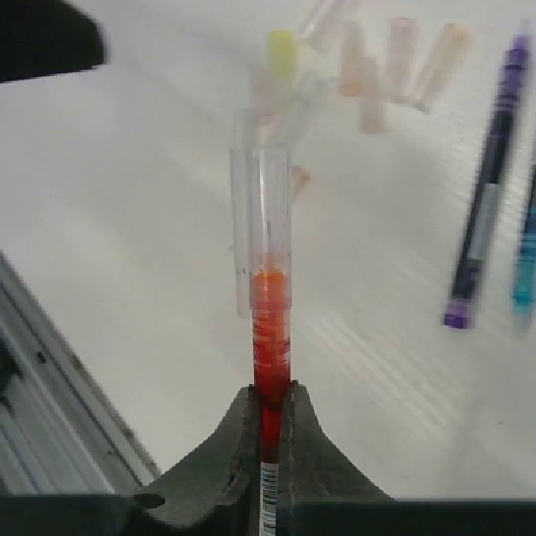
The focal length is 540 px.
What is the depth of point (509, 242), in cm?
20.6
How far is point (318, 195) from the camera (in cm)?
25.8
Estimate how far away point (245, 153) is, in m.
0.286
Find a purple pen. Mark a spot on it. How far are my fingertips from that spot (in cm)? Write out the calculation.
Where the fingertips would meet: pixel (275, 397), depth ≈ 14.9 cm
Purple pen: pixel (486, 202), depth ≈ 20.7 cm
Ahead = object depth − fingertip depth = 20.7 − 14.9 = 5.8 cm
Right of the fingertips ≈ 8.0 cm
Down from the fingertips ≈ -6.8 cm
Total distance = √(ahead² + right² + down²) = √(5.8² + 8.0² + (-6.8)²) = 12.0 cm
